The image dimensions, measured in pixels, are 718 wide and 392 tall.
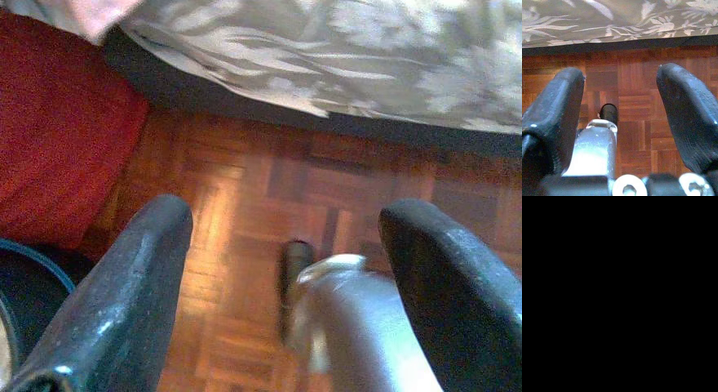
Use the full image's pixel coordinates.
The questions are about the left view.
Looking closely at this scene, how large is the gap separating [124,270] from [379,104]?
0.436m

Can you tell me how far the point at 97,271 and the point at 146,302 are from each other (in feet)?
0.036

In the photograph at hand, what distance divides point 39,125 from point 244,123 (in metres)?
0.358

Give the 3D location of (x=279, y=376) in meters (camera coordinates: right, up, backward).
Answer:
(0.032, -0.359, -0.640)

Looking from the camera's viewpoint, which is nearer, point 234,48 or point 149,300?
point 149,300

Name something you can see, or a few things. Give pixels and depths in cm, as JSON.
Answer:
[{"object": "parquet floor", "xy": [269, 187], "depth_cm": 66.6}]

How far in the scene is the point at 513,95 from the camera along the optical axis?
1.166ft

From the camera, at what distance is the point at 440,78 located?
35.4 centimetres

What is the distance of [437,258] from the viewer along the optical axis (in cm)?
7.2

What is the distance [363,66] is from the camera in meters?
0.355

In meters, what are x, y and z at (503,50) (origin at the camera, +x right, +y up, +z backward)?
(0.216, 0.129, -0.291)

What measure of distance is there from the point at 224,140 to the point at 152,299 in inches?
24.63

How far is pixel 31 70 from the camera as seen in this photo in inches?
16.30

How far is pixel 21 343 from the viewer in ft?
1.156

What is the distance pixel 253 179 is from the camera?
0.668 metres

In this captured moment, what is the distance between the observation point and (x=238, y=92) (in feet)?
1.548

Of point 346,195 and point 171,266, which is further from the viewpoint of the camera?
point 346,195

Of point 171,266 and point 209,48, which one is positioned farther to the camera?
point 209,48
